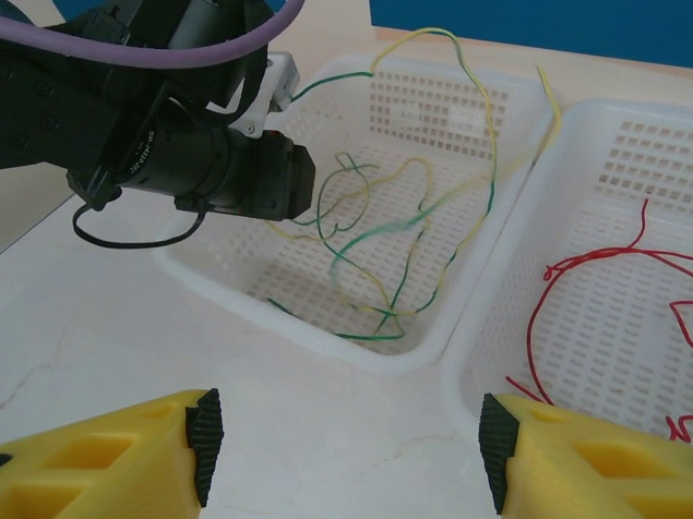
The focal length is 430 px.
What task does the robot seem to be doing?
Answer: It seems to be sorting coloured wires or strings into baskets.
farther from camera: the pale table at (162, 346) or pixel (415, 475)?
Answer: pale table at (162, 346)
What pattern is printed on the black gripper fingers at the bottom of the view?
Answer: Those fingers are yellow with black tips, and no printed pattern is visible
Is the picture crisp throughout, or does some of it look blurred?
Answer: Some of it looks blurred
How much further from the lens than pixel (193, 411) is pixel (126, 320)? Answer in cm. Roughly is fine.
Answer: 37
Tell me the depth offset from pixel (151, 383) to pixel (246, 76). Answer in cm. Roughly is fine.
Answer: -17
